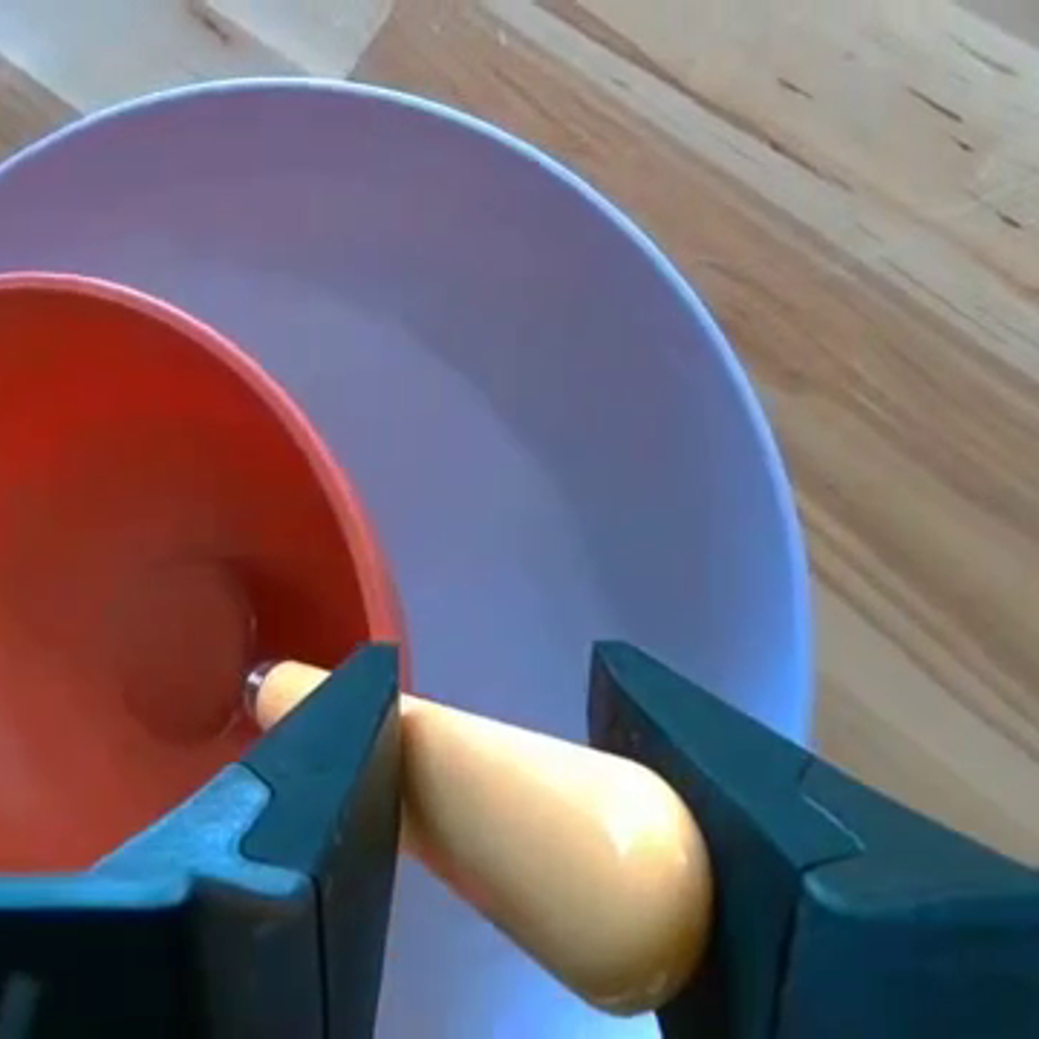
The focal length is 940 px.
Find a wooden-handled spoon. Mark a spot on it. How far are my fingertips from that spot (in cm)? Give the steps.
Where the fingertips would meet: at (507, 685), depth: about 10.9 cm
Wooden-handled spoon: at (552, 823), depth: about 7.9 cm
Forward = object depth - fingertip depth = 7.9 - 10.9 = -3.0 cm
Right of the fingertips: about 0.1 cm
Down from the fingertips: about 0.7 cm
Distance = sqrt(forward^2 + right^2 + down^2) = sqrt((-3.0)^2 + 0.1^2 + 0.7^2) = 3.1 cm
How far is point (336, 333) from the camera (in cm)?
23.9
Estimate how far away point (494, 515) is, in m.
0.228
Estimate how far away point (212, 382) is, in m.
0.177
